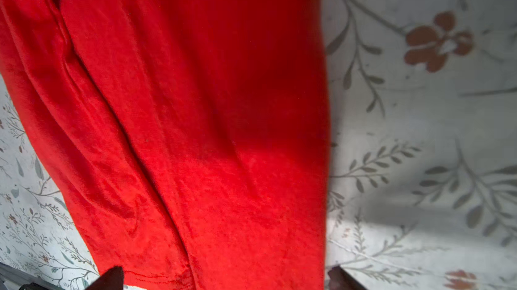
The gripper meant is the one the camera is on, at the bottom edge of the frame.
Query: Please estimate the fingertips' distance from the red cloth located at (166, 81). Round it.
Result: 10 cm
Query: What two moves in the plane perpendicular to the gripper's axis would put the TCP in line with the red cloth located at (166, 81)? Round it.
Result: 3 cm left, 7 cm up
